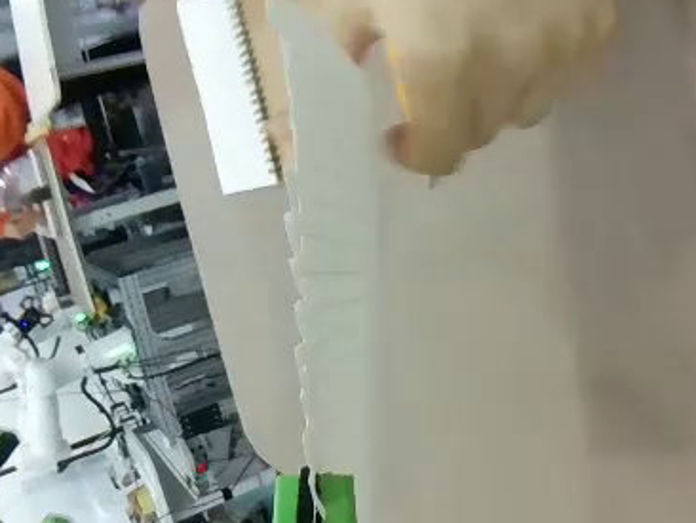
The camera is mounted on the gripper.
What's the depth to point (x=223, y=485) in cm? Digits only.
Answer: 265.7
I wonder if point (x=577, y=23) is further away from the camera than point (x=251, y=284).
Answer: nope
distance camera point (x=588, y=238)
[cm] Digits only.
Answer: 31.6
I'd like to know the distance between point (x=170, y=461) and point (x=223, y=485). [cm] Digits only.
Answer: 29.3
which one is more distant point (x=679, y=166) or point (x=170, y=461)
Answer: point (x=170, y=461)
Point (x=253, y=377) is how far from the camera in cm? Digits only.
Answer: 80.9
Checking: how far is point (x=679, y=166) from point (x=251, y=284) in cm? Digits only.
Answer: 52.8
For the log: distance between point (x=577, y=23) and point (x=253, y=377) in cm? Digits only.
Answer: 66.7
